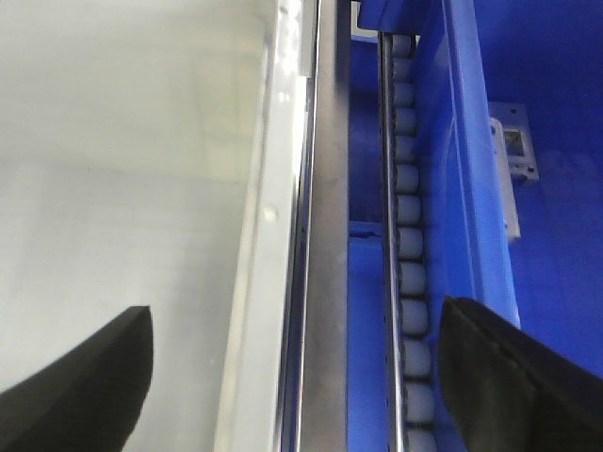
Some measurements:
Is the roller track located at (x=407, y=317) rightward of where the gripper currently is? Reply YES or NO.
YES.
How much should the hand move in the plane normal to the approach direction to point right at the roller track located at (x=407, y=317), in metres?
Right: 0.097 m, then down: 0.170 m.
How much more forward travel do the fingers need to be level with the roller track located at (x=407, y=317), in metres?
0.254 m.
